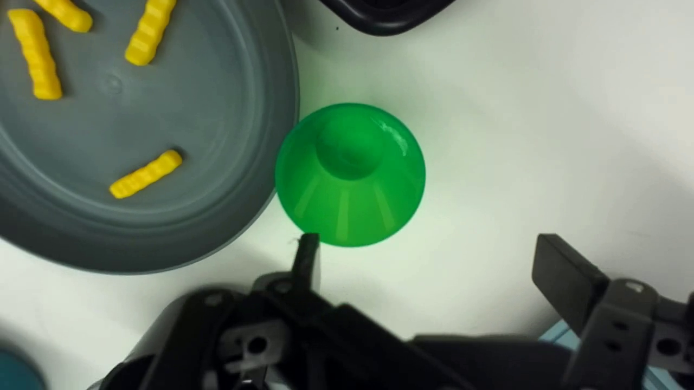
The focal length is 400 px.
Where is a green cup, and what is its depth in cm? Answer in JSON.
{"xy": [351, 217], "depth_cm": 23.1}
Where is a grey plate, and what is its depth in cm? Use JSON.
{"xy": [217, 124], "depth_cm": 27.0}
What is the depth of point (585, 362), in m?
0.077
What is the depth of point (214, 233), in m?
0.272
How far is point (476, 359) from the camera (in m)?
0.089
